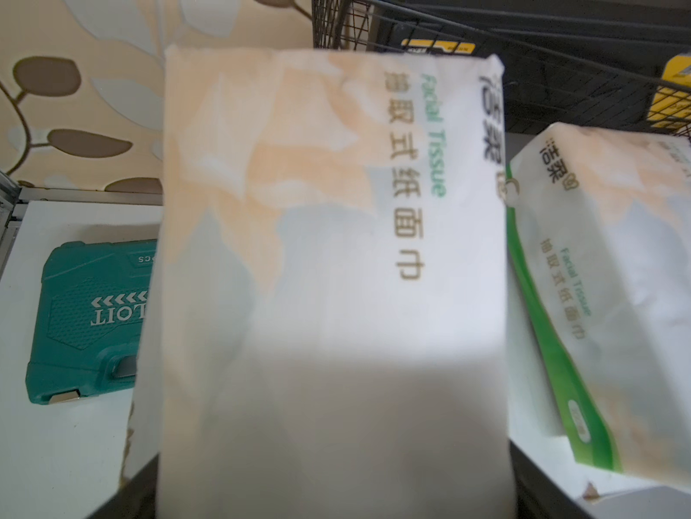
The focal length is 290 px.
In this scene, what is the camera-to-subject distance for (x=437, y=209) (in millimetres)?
62

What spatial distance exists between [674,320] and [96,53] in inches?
18.92

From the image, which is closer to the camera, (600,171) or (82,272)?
(600,171)

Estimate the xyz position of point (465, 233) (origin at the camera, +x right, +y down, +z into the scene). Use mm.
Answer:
(26, -5, 63)

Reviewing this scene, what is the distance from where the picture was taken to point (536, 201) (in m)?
0.143

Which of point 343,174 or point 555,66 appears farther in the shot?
point 555,66

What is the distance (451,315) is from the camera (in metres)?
0.061

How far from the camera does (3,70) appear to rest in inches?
12.14

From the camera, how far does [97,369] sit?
35.1 centimetres

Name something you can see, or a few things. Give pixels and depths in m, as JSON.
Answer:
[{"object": "white pack", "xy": [331, 224], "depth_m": 0.060}]

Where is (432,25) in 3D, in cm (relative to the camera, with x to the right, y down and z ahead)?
(4.1, -10.4, 13.8)

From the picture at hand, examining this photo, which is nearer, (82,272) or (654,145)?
(654,145)

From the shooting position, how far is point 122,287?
0.385m

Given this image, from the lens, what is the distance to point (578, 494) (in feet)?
0.425

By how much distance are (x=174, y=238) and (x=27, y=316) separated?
539mm

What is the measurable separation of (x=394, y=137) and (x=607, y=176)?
0.118 m

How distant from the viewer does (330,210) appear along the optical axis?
60 mm

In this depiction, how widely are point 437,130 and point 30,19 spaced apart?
0.425m
